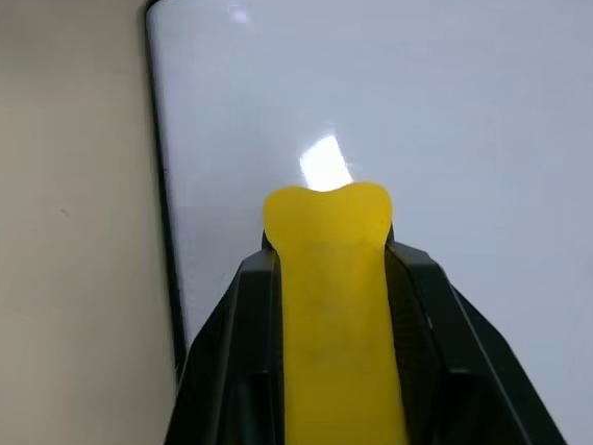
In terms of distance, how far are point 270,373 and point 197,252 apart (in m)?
0.078

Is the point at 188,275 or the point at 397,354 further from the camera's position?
the point at 188,275

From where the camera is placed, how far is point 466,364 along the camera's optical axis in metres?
0.062

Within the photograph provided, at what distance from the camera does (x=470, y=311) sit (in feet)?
0.230

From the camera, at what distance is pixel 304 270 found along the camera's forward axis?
0.294 feet

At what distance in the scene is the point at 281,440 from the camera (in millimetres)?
67

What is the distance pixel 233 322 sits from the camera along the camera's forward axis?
67 mm

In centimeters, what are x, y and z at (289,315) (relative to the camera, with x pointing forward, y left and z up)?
(8.5, 0.2, -1.9)

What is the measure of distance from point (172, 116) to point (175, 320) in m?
0.074

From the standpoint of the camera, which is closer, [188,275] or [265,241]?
[265,241]

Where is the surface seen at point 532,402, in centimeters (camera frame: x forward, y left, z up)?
(6.0, -3.4, -2.6)

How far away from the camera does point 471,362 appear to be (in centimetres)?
6.2

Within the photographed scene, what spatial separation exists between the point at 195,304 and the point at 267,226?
46 mm

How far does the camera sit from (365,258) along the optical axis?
91 millimetres

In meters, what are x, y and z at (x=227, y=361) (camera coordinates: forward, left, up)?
(0.061, 0.010, -0.021)

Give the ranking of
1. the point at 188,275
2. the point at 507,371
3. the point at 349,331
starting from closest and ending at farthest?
1. the point at 507,371
2. the point at 349,331
3. the point at 188,275

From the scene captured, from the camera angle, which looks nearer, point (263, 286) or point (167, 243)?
point (263, 286)

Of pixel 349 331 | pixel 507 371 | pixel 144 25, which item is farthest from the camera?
pixel 144 25

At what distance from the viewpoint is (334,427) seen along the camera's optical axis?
0.075 meters

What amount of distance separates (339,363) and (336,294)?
14mm

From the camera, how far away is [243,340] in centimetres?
6.4

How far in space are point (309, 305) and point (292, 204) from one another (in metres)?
0.025
